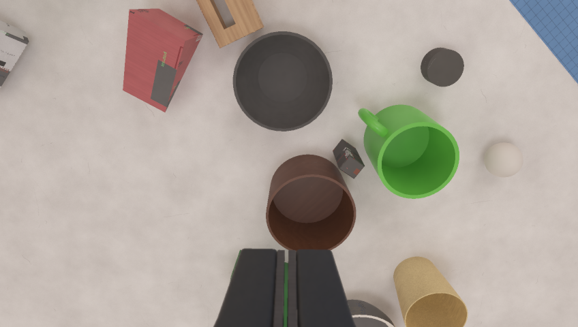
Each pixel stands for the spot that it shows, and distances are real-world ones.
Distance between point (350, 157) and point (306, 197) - 0.095 m
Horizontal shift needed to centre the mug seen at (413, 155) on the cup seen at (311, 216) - 0.122 m
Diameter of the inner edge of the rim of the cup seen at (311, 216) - 0.090 m
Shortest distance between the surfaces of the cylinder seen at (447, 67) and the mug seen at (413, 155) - 0.031 m
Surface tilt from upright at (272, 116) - 32 degrees
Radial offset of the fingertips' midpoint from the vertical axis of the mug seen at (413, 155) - 0.153 m
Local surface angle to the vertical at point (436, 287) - 4 degrees
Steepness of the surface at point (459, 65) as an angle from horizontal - 0 degrees
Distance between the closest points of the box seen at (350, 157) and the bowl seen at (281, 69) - 0.048 m
